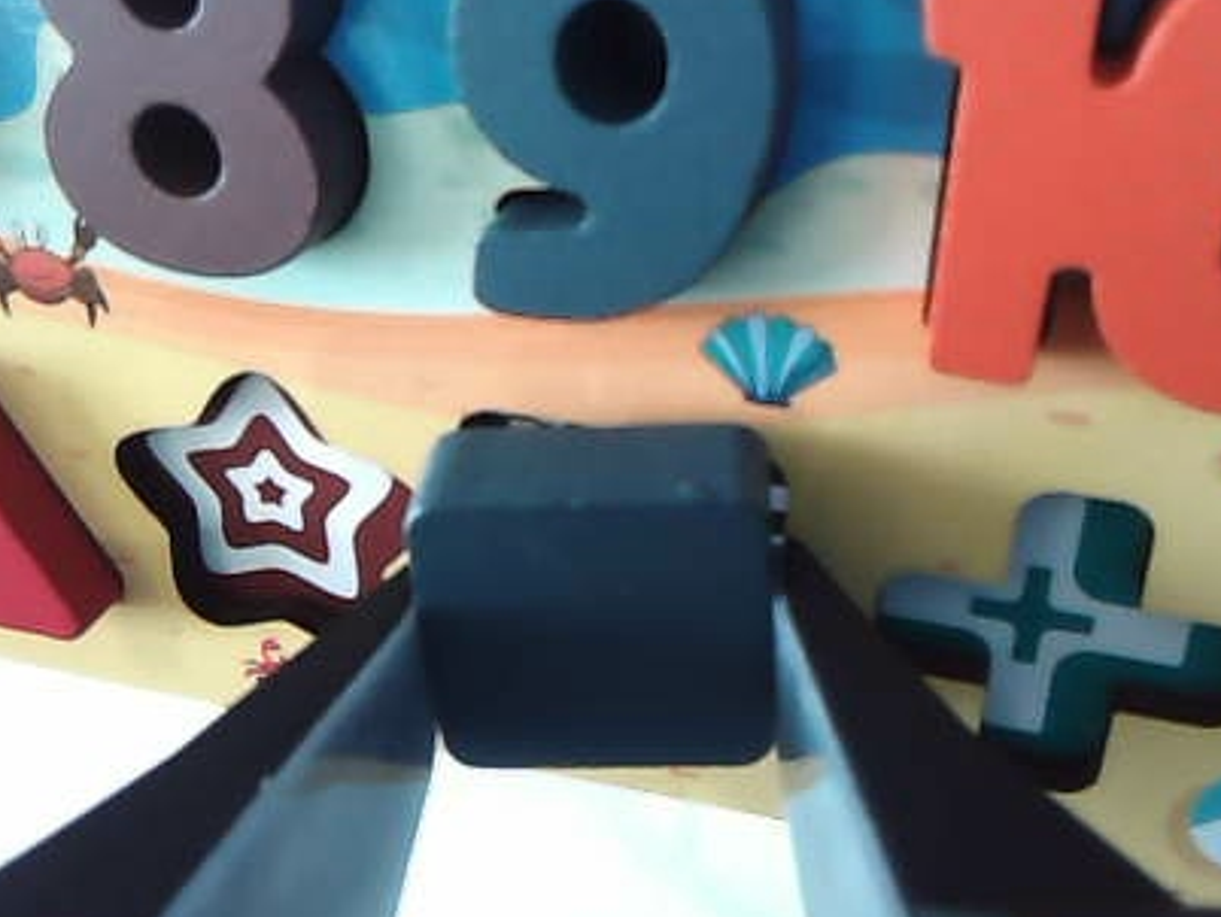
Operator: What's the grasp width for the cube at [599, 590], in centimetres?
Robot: 3.0 centimetres
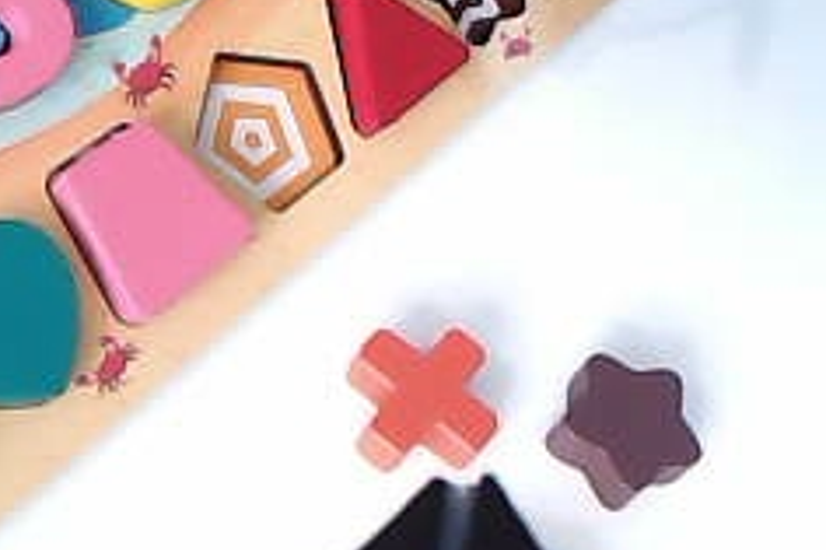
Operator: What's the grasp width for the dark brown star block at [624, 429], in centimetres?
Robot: 3.8 centimetres
